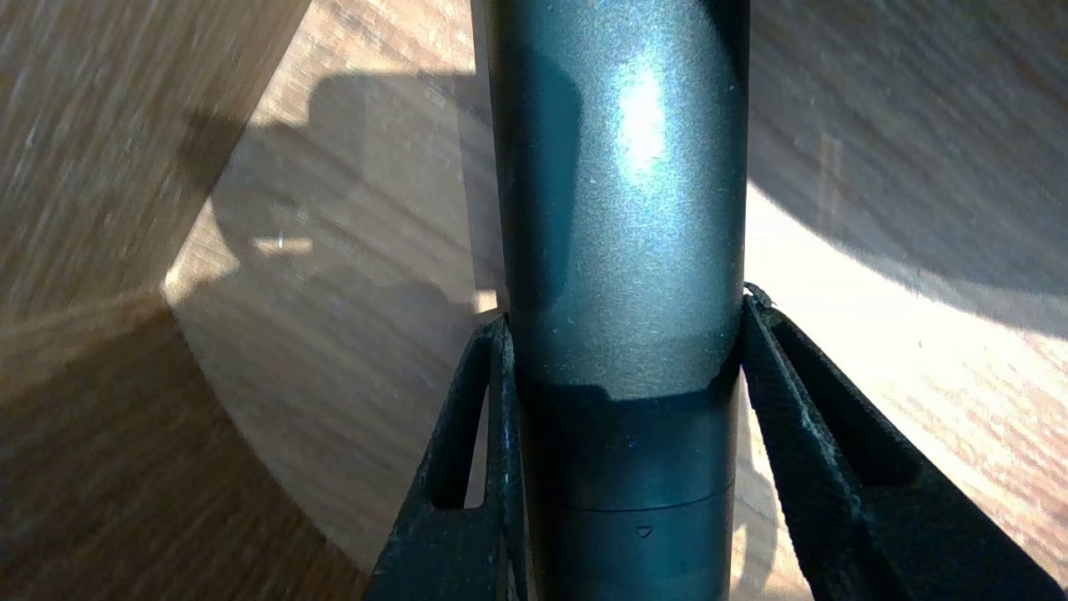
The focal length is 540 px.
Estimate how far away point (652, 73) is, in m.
0.087
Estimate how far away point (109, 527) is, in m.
0.094
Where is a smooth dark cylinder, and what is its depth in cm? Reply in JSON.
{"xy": [621, 73], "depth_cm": 8.7}
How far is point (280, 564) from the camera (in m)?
0.125
